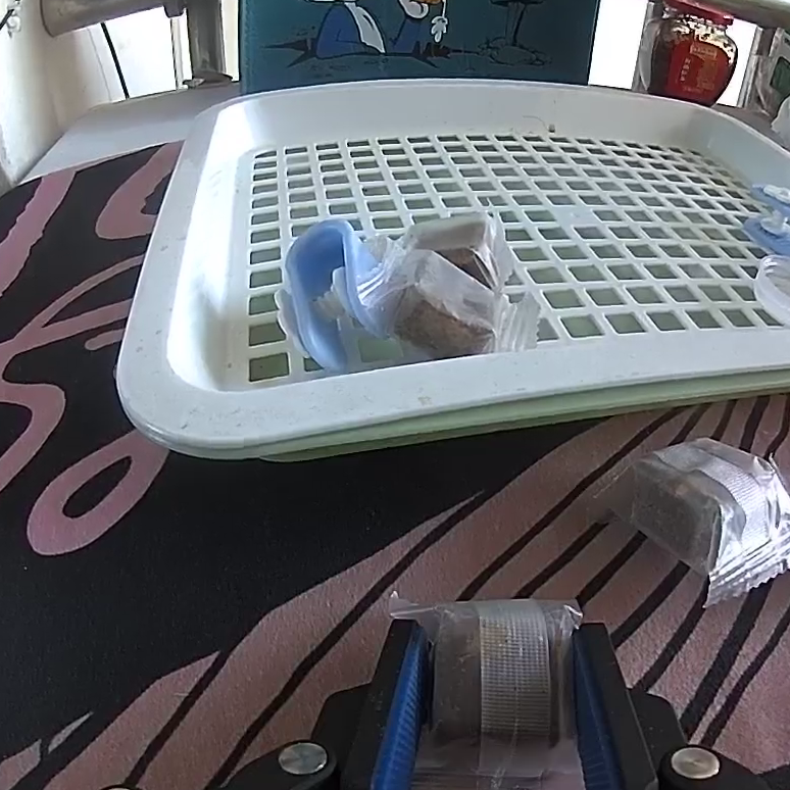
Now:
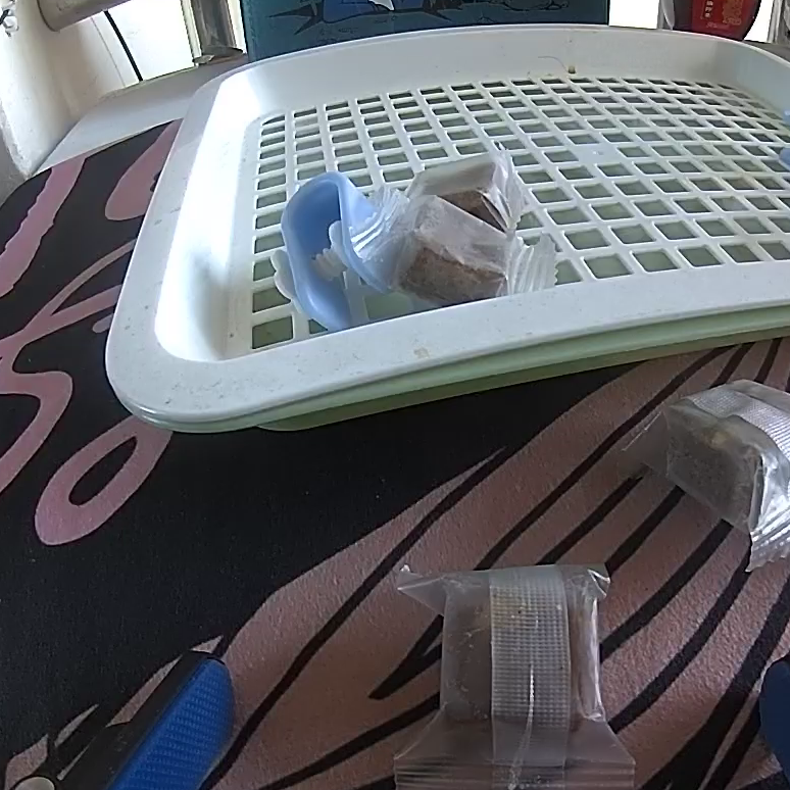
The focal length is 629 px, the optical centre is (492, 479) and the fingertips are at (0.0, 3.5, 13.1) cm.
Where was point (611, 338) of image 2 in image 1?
[592, 396]
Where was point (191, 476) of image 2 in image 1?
[187, 498]
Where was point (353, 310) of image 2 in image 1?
[348, 352]
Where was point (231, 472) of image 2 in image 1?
[226, 496]
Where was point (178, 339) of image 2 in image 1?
[186, 365]
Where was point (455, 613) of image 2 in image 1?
[448, 640]
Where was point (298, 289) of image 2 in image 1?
[301, 328]
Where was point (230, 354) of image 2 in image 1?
[232, 385]
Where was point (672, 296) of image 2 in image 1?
[645, 360]
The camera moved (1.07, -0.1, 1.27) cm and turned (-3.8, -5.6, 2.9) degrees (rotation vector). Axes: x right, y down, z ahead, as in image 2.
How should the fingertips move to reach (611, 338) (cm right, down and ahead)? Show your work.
Match in image 1: (592, 396)
Lens distortion: small
Corrected for the turn = (592, 396) rotated by (3.8, 5.6, -2.9) degrees = (652, 344)
Shift in x = 652 - 611 = 41 px
Pixels from centre = 652 - 492 = 160 px
Depth = (focal length * move right - pixels from centre * move ahead) / shift = (629 * 1.07 - 160 * 1.27) / 41 = (673.03 - 203.2) / 41 = 469.83 / 41 = 11.5 cm
Right of the camera = (x - centre x) * depth / focal length = (611 - 492) * 11.5 / 629 = 2.2 cm
Down from the camera = (y - centre y) * depth / focal length = (338 - 479) * 11.5 / 629 = -2.6 cm
From the fingertips = (right, down, depth) - fingertips = (2.2, -2.6, 11.5) - (0.0, 3.5, 13.1) = (2.2, -6.1, -1.6) cm
Is that point where the fingertips would close? no
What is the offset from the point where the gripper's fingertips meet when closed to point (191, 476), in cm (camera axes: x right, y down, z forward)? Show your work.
Match in image 1: (187, 498)
Lens distortion: large, but it has little effect on this depth
Corrected for the turn = (187, 498) rotated by (3.8, 5.6, -2.9) degrees = (260, 470)
Shift in x = 260 - 191 = 69 px
Pixels from centre = 260 - 492 = -232 px
Depth = (focal length * move right - pixels from centre * move ahead) / shift = (629 * 1.07 - (-232) * 1.27) / 69 = (673.03 - (-294.64)) / 69 = 967.67 / 69 = 14.0 cm
Right of the camera ≈ -7.3 cm
Down from the camera ≈ -0.1 cm
From the fingertips = (right, down, depth) - fingertips = (-7.3, -0.1, 14.0) - (0.0, 3.5, 13.1) = (-7.3, -3.6, 0.9) cm
Is that point where the fingertips would close? no
